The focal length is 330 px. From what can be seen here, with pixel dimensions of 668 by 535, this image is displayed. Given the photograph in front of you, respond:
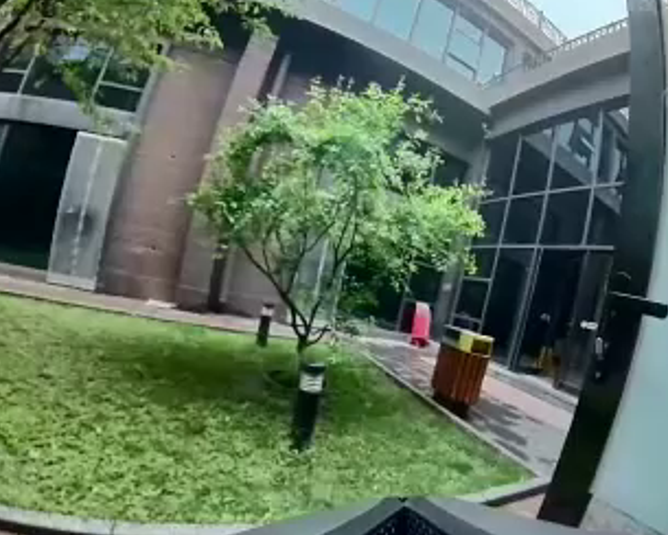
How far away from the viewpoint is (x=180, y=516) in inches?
42.27

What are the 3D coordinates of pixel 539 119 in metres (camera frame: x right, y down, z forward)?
(3.679, -2.893, 5.232)

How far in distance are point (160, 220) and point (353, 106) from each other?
4365 millimetres

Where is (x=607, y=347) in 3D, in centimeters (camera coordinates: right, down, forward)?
(46.6, 12.5, 43.3)

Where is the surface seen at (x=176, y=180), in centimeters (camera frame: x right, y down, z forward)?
(-278.0, -155.4, 569.6)

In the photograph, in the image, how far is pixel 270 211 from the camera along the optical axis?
2.337 metres

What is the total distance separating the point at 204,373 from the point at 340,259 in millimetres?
1615

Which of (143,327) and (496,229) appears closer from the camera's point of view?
(143,327)

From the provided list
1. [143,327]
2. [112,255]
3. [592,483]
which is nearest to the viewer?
[592,483]

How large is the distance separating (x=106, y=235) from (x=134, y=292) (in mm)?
1109

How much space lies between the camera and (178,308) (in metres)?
5.584

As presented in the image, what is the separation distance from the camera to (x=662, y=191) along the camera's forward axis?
400 millimetres

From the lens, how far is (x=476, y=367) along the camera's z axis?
2778 mm

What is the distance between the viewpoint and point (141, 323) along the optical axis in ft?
13.088

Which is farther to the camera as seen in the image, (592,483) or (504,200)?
(504,200)

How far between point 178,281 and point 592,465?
613.1 cm

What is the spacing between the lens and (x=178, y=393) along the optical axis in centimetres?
225.8

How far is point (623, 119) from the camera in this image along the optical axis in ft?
13.507

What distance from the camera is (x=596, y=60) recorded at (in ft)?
12.874

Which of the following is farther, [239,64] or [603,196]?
[239,64]

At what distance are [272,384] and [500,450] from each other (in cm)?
201.5

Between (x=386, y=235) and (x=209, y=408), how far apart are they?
1.824m

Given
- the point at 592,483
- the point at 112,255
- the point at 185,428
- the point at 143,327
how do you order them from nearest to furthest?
the point at 592,483 → the point at 185,428 → the point at 143,327 → the point at 112,255
